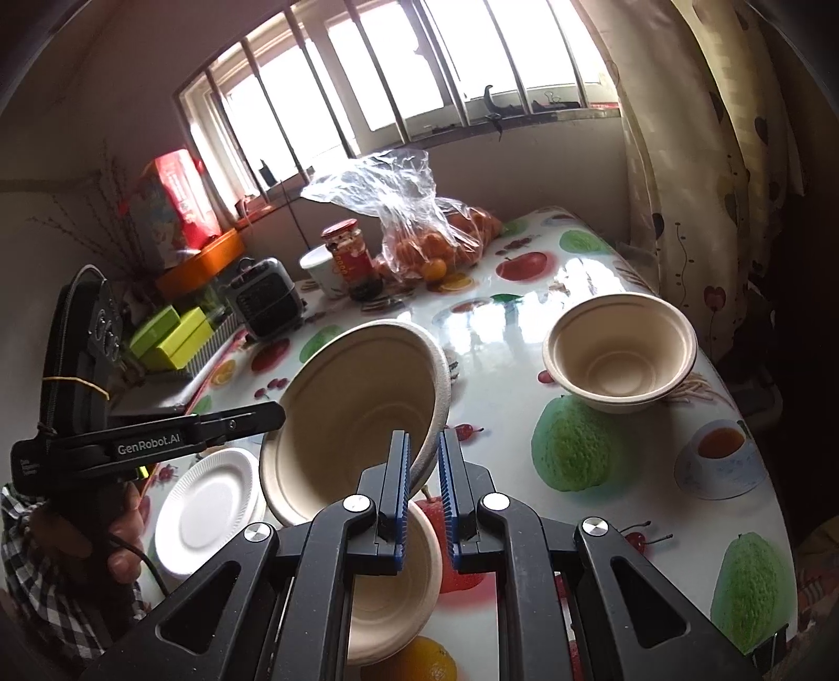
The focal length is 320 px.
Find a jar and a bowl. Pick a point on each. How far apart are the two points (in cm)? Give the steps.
Jar: pixel (345, 240), depth ≈ 48.2 cm
Bowl: pixel (619, 351), depth ≈ 25.9 cm
Offset across the image ≈ 35.2 cm
Depth offset = 48.2 − 25.9 = 22.3 cm
Straight-line distance = √(offset across the image² + depth offset²) = √(35.2² + 22.3²) = 41.7 cm
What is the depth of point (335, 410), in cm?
20.9
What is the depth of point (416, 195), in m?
0.519
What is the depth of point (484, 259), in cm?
52.2
